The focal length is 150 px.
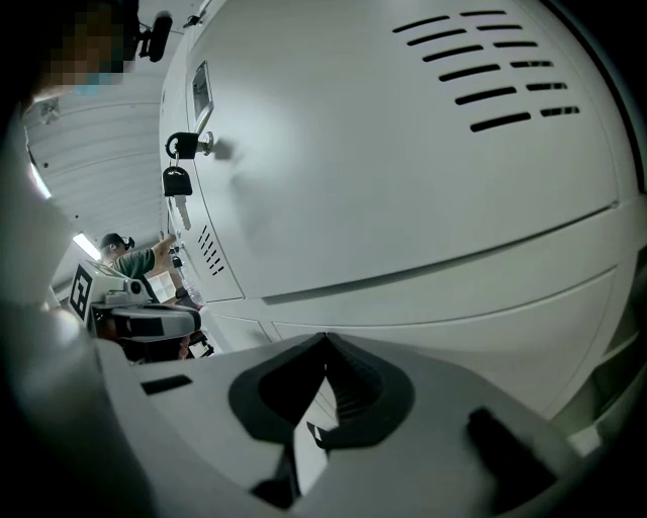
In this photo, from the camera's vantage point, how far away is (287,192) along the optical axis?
7.3cm

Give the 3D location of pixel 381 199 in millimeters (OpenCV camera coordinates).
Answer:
(22, -22, 55)

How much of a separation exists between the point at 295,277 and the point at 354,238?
0.148ft

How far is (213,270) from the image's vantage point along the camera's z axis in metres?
0.193

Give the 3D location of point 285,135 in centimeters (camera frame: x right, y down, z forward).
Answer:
(-2.0, -6.1, 6.2)

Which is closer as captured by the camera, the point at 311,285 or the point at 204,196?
the point at 311,285

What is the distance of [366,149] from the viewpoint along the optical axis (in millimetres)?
50

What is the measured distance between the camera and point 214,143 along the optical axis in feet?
0.294

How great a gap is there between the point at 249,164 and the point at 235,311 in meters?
0.201

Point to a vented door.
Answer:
(495,71)

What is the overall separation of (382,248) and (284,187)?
5.7cm

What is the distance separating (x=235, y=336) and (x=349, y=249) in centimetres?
31.8

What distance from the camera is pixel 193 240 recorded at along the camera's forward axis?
0.689 feet

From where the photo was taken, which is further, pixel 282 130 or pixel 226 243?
pixel 226 243

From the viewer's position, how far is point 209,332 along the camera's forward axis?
100.9 centimetres

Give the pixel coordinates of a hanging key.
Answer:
(179,173)

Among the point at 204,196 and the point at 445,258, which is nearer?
the point at 445,258

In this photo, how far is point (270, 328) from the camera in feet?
0.502

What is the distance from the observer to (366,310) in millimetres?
80
